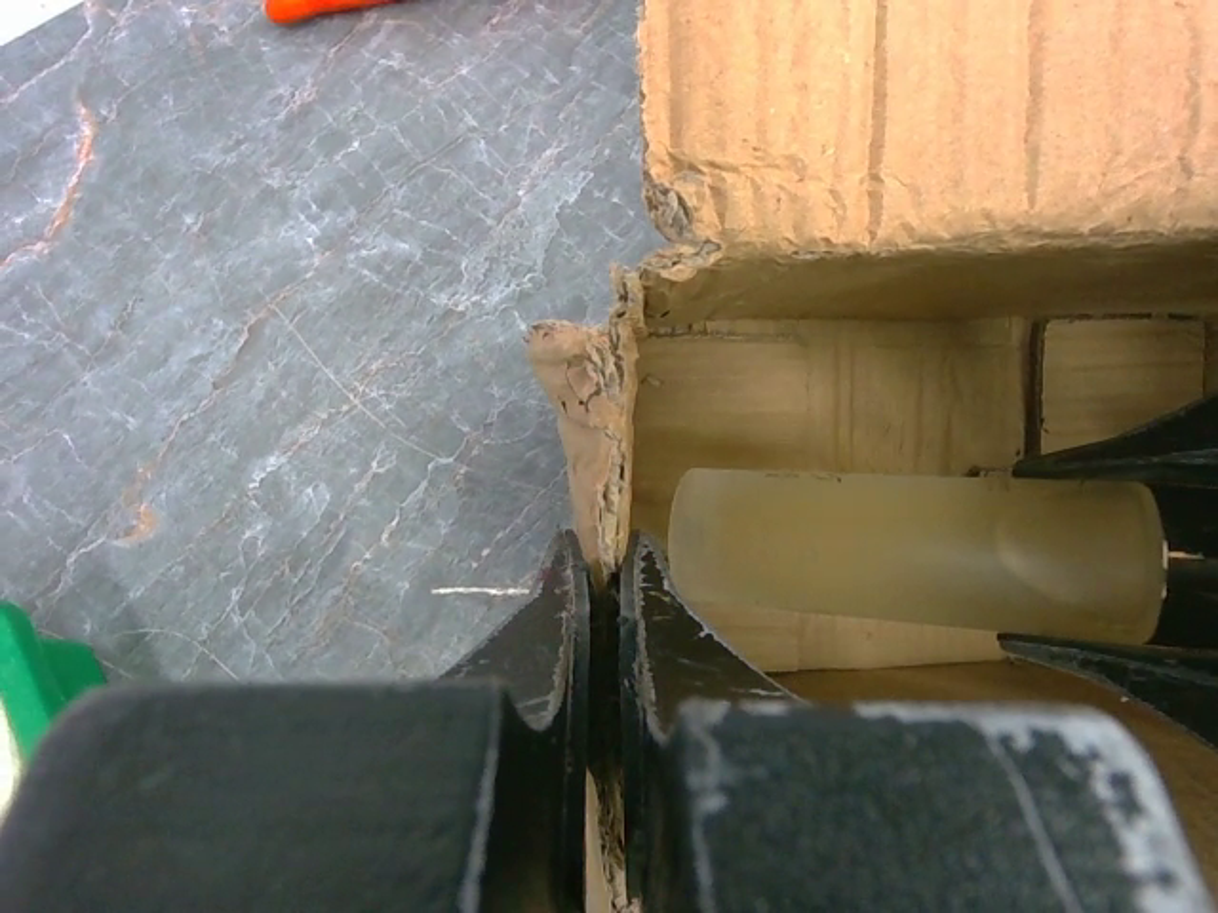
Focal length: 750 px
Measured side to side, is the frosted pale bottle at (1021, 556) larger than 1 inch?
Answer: Yes.
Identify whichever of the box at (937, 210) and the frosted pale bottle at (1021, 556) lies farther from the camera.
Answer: frosted pale bottle
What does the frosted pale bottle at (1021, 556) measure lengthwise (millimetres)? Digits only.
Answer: 128
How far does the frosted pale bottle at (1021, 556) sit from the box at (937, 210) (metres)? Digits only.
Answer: 0.116
